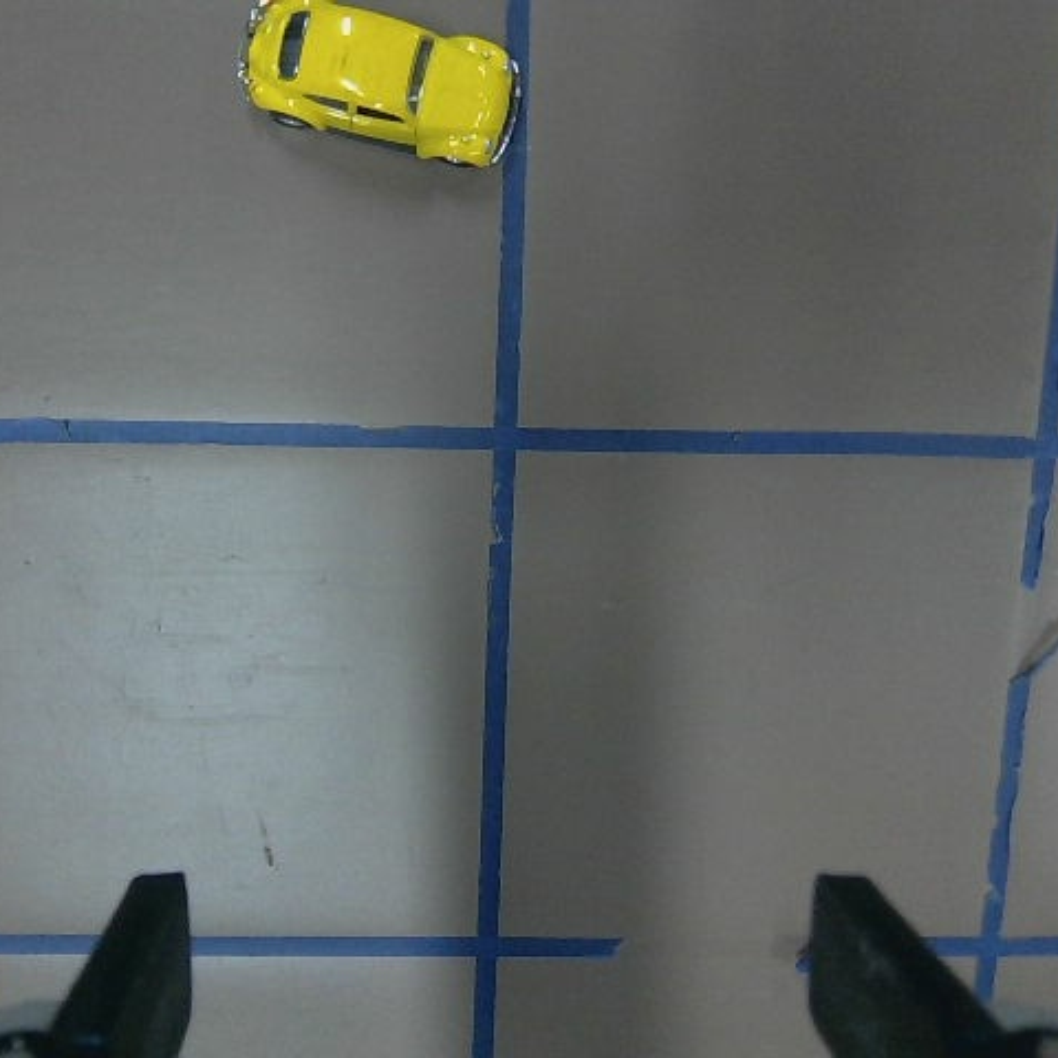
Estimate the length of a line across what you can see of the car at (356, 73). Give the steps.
Real size ≈ 11.3 cm
Edges: (243, 47), (516, 112)
Size in pixels = √((516 - 243)² + (112 - 47)²) = 281 px
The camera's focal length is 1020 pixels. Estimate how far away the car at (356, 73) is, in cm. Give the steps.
Distance = focal length · real size / size in pixels = 1020 · 11.3 / 281 = 41.0 cm
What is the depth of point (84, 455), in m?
0.45
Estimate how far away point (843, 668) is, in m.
0.47
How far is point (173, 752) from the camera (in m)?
0.47
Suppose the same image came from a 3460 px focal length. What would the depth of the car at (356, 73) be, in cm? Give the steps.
Distance = focal length · real size / size in pixels = 3460 · 11.3 / 281 = 139.1 cm
